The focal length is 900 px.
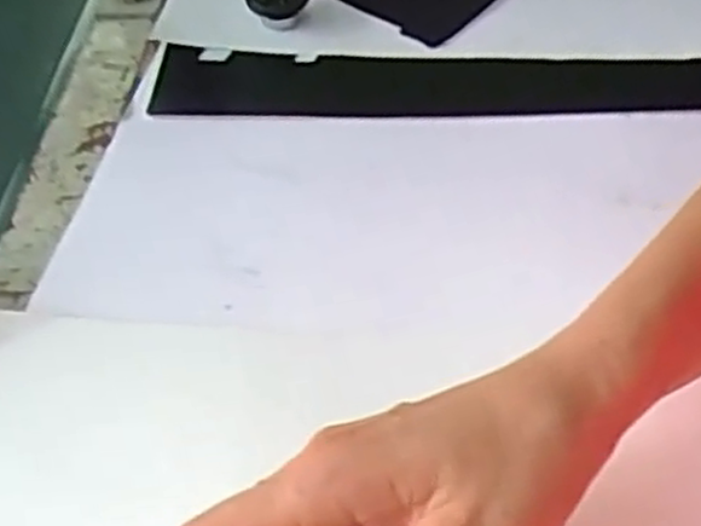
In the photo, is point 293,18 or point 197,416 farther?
point 293,18

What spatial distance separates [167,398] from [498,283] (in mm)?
176

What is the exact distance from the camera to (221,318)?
0.410 meters

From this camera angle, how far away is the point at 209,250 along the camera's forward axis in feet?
1.423

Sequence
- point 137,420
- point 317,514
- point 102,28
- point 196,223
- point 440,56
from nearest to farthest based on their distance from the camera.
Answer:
point 317,514 < point 137,420 < point 196,223 < point 440,56 < point 102,28

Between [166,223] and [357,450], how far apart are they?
0.732 feet

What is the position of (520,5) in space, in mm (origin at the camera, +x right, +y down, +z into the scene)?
(100, -153, 527)

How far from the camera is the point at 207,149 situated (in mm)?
470

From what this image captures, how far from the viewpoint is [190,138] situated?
1.560 ft

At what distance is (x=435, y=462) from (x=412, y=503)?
0.041 feet

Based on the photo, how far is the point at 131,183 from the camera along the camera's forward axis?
0.462m

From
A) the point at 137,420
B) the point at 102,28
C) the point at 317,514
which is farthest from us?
the point at 102,28

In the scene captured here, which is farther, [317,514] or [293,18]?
[293,18]

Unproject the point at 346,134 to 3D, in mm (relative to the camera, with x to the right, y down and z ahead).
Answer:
(-2, -67, 476)

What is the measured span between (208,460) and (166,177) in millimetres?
149

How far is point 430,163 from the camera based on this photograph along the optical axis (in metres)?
0.472

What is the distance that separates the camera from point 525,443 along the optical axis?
0.249 meters

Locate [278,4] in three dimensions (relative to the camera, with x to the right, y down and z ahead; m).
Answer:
(-0.042, -0.151, 0.531)

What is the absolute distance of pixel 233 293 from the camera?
41.6 cm

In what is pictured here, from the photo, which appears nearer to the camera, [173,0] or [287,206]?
[287,206]

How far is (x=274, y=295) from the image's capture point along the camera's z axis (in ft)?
1.382

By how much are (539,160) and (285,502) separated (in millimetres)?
277

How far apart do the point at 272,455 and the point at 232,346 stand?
0.050 metres
